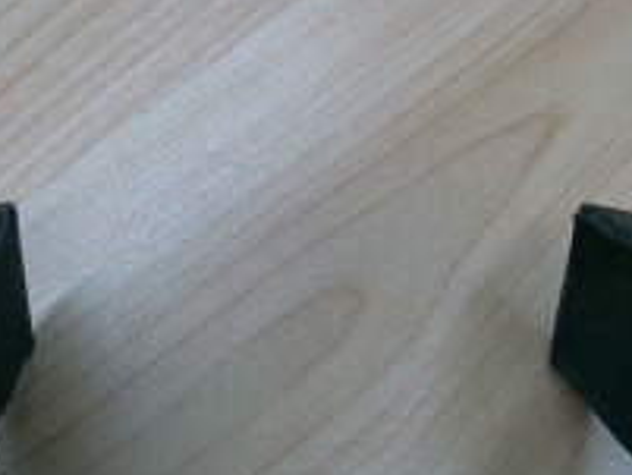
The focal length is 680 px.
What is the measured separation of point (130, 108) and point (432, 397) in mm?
69

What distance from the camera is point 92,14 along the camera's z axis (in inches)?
4.97

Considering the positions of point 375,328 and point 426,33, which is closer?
point 375,328

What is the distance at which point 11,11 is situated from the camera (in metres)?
0.125

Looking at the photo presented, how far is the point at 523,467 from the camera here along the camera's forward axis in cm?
9.8

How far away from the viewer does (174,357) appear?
0.099m

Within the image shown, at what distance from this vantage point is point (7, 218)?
0.085 meters

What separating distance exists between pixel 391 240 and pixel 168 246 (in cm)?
3.6

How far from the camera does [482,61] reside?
0.129m

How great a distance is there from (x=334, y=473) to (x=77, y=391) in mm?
39

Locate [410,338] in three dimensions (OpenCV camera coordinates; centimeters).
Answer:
(1.4, 1.5, 10.4)

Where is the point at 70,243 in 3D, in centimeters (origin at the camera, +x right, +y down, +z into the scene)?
(-3.9, 0.1, 10.5)

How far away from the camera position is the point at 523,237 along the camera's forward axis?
114 mm

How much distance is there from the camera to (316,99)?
0.401 ft

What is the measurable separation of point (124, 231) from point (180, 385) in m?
0.027

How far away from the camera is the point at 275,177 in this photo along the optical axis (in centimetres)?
11.4

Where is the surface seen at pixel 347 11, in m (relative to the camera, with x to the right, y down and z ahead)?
(0.006, -0.043, 0.132)

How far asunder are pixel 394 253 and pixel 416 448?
1.19 inches

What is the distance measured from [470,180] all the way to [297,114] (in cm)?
3.1

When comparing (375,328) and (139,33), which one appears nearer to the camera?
(375,328)

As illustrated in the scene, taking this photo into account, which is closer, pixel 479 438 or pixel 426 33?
pixel 479 438
